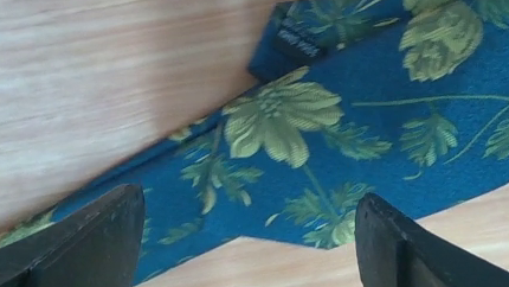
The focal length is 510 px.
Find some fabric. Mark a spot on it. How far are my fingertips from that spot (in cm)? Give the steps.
Where the fingertips would meet: at (245, 197), depth ≈ 14.9 cm
Fabric: at (446, 74), depth ≈ 14.8 cm
Forward = object depth - fingertip depth = 14.8 - 14.9 = -0.1 cm
Right of the fingertips ≈ 5.9 cm
Down from the fingertips ≈ -3.6 cm
Distance = √(forward² + right² + down²) = √((-0.1)² + 5.9² + (-3.6)²) = 6.9 cm
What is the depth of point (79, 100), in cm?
17.9
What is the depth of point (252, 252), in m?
0.217
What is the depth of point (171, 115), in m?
0.186
